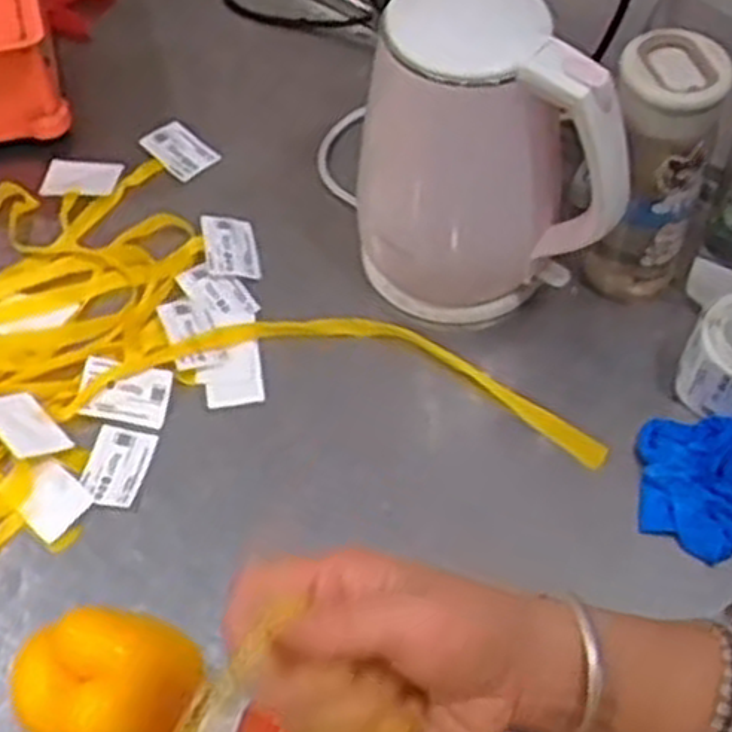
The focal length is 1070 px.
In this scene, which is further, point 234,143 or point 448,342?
point 234,143

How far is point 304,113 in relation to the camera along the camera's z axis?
92.6 centimetres

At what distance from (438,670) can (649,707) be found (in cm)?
10.0

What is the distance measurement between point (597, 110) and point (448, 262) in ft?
0.632

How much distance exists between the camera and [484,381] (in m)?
0.766

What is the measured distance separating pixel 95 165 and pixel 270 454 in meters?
0.308

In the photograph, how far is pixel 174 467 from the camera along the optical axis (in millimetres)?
728

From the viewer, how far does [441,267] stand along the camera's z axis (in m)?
0.790

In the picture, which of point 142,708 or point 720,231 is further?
point 720,231

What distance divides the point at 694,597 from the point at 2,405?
47.6 centimetres

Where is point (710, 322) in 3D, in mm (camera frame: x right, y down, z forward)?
(239, -31, 731)

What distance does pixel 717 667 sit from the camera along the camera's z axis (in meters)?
0.429

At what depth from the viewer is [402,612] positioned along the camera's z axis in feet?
1.240

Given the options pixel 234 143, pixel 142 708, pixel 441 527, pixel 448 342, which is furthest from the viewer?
pixel 234 143

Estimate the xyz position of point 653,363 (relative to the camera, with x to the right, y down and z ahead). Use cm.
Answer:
(21.6, -0.2, 79.3)

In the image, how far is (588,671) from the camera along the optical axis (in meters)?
0.413

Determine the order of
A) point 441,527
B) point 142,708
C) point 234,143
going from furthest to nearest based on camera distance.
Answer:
point 234,143 > point 441,527 > point 142,708

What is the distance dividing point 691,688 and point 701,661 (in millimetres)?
12

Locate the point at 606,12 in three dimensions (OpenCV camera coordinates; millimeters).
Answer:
(172, -254, 762)

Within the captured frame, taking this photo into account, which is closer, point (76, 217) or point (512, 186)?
point (512, 186)

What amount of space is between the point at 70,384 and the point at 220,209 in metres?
0.196

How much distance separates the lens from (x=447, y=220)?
76.6 cm

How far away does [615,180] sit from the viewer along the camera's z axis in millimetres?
674
